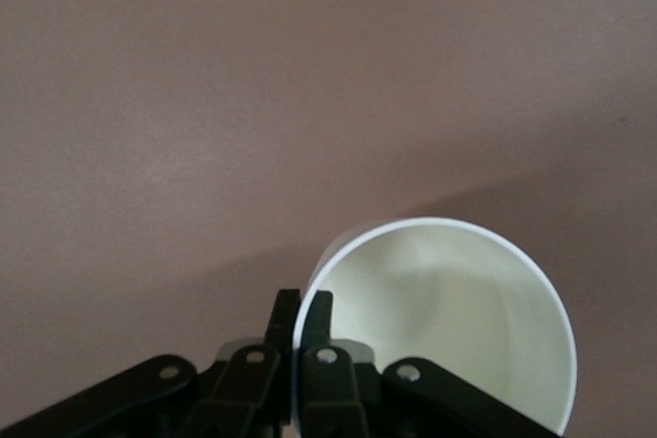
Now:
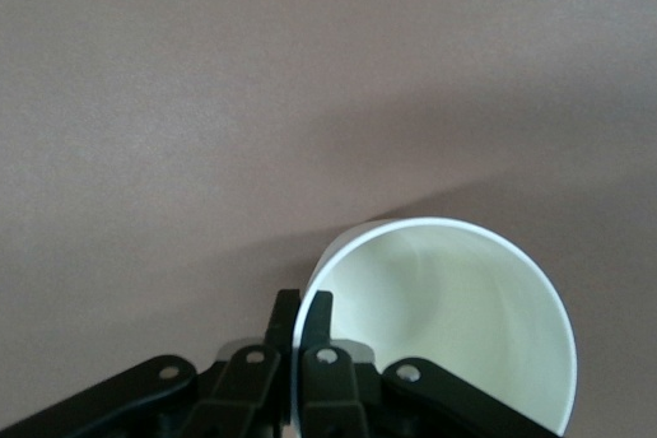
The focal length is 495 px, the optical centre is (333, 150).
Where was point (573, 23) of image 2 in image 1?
[469, 78]
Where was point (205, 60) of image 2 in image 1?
[198, 111]
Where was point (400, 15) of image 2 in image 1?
[340, 76]
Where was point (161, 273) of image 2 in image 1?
[165, 270]
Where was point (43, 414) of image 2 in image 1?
on the gripper
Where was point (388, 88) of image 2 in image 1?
[333, 129]
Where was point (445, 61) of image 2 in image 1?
[374, 109]
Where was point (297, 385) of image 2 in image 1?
on the gripper
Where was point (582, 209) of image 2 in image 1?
[481, 217]
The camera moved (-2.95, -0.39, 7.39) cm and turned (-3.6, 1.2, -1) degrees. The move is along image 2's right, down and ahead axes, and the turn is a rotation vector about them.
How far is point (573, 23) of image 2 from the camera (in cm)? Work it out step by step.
In image 1: (469, 78)
Lens distortion: small
Corrected for the turn = (469, 78) rotated by (3.6, -1.2, 1) degrees = (461, 49)
Parallax in x = 461 - 573 = -112 px
Pixels from centre = 461 - 333 = 128 px
Depth = (focal length * move right - pixels from centre * move ahead) / parallax = (495 * (-2.95) - 128 * 7.39) / (-112) = (-1460.25 - 945.92) / (-112) = -2406.17 / (-112) = 21.5 cm
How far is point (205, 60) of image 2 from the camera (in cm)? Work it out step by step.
In image 1: (198, 111)
Lens distortion: small
Corrected for the turn = (198, 111) rotated by (3.6, -1.2, 1) degrees = (187, 77)
Parallax in x = 187 - 205 = -18 px
Pixels from centre = 187 - 333 = -146 px
Depth = (focal length * move right - pixels from centre * move ahead) / parallax = (495 * (-2.95) - (-146) * 7.39) / (-18) = (-1460.25 - (-1078.94)) / (-18) = -381.31 / (-18) = 21.2 cm
